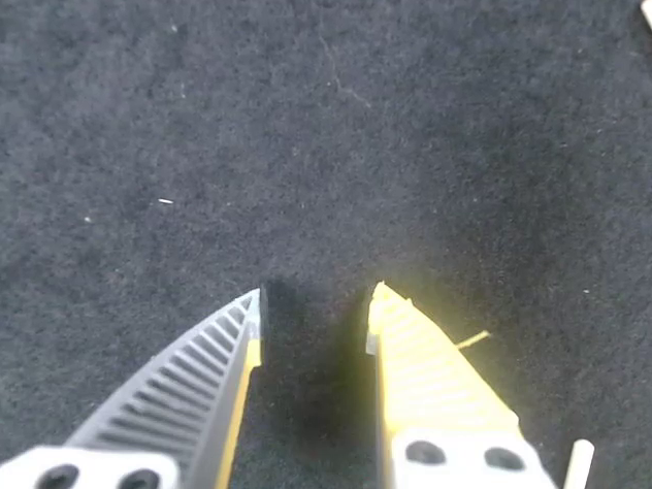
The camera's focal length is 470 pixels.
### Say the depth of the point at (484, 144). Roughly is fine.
~5 inches

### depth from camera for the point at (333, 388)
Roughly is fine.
~5 inches

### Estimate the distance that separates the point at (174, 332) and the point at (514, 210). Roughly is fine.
~4 inches

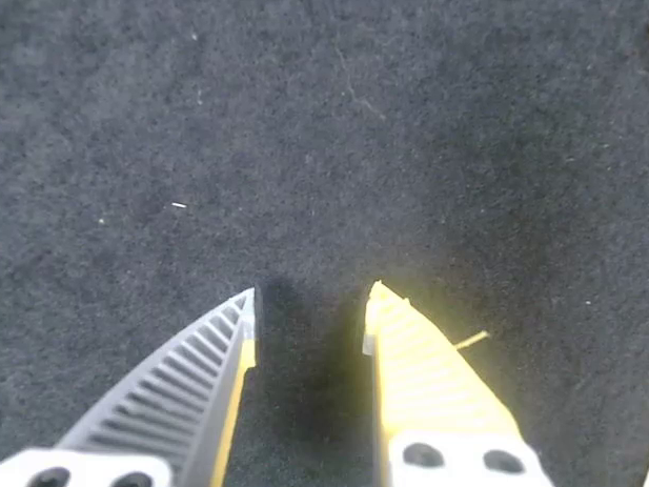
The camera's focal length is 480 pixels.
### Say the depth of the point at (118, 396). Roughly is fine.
~3 inches

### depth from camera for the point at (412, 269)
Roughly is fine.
~5 inches

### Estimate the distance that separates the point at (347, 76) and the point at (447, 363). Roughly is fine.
~3 inches

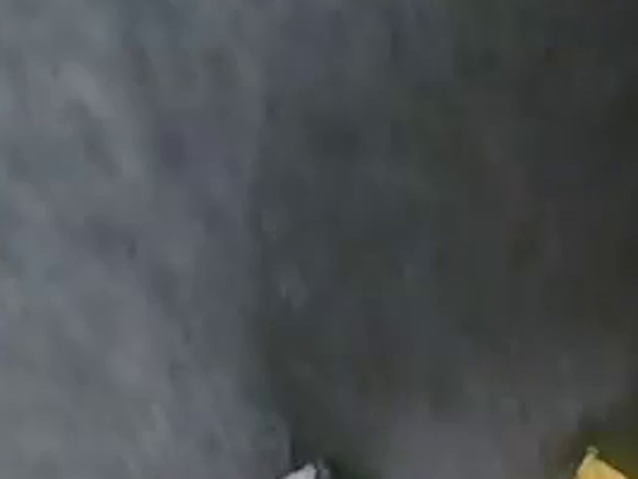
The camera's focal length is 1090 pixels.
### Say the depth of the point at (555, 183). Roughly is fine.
~4 inches

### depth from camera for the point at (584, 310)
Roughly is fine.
~4 inches

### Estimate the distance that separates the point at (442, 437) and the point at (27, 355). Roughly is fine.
~2 inches

